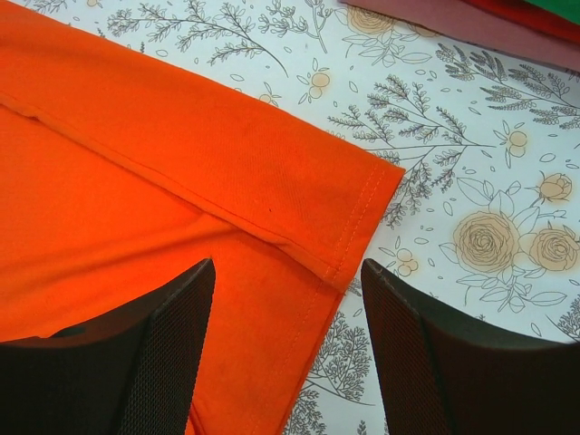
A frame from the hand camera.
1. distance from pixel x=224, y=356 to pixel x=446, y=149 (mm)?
202 mm
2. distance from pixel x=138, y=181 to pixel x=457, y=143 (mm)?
225 mm
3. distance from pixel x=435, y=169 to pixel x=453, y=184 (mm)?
15 mm
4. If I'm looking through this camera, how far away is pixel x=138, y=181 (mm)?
260 mm
